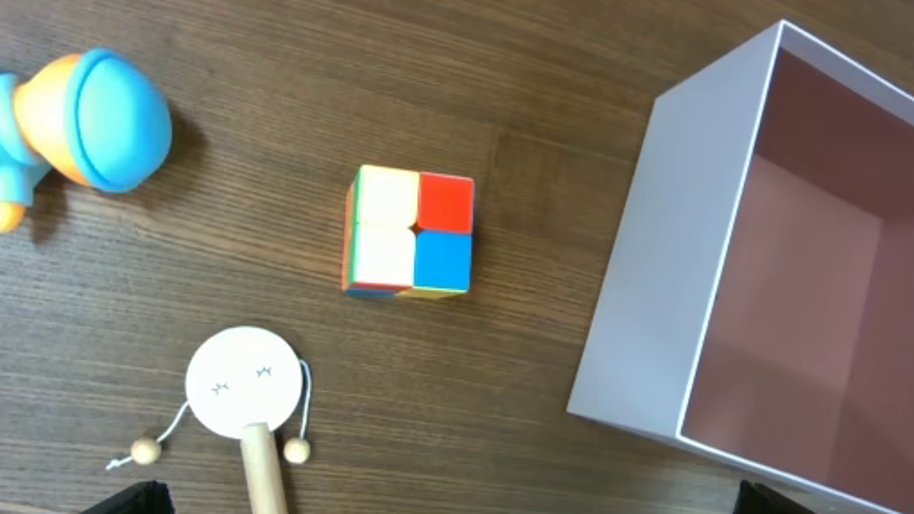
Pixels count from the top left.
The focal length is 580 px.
Using screen coordinates where y increases downward, is the dy needed to move a cursor from the small wooden rattle drum at x=250, y=394 to the colour cube at x=411, y=231 positive or negative?
Options: positive | negative
negative

From the camera's view, if the gripper moved a little rightward, would the space between it and the small wooden rattle drum at x=250, y=394 get smaller or larger?
Options: larger | smaller
larger

